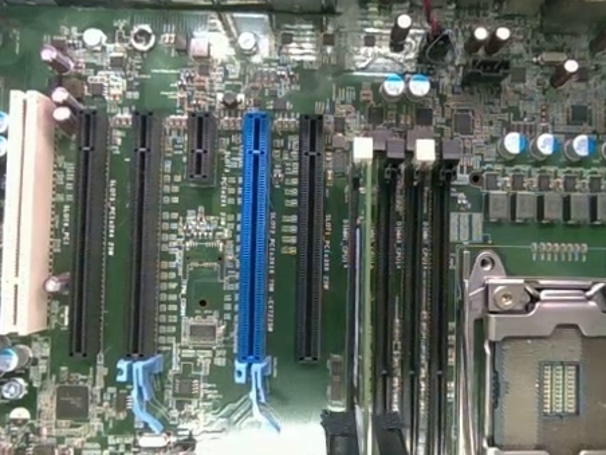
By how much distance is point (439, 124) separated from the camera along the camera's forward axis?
20.2 cm

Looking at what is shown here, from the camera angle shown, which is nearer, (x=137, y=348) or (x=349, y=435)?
(x=349, y=435)

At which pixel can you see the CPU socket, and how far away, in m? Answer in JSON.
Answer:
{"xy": [563, 380], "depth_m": 0.192}

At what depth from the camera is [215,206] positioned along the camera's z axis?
203 millimetres

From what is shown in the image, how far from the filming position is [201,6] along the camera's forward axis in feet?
0.678

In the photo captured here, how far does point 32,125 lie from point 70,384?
9.6cm

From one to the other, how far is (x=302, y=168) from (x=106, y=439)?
0.409 feet

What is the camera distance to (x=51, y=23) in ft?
0.687

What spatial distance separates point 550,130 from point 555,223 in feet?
0.119

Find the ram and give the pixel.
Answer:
(366, 294)

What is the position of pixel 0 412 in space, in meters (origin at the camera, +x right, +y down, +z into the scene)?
(-0.112, 0.069, 0.202)

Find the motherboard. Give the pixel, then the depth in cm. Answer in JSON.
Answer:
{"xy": [203, 309], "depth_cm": 20.1}

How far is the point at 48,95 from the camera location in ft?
0.676

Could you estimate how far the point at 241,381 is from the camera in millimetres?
185

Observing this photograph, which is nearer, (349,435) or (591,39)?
(349,435)

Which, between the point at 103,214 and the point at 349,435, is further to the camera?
the point at 103,214

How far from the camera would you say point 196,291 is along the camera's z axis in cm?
20.2

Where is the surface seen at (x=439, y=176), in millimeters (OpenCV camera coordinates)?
(51, -19, 194)

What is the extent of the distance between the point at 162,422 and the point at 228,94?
4.92 inches

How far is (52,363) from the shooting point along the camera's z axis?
0.664 feet
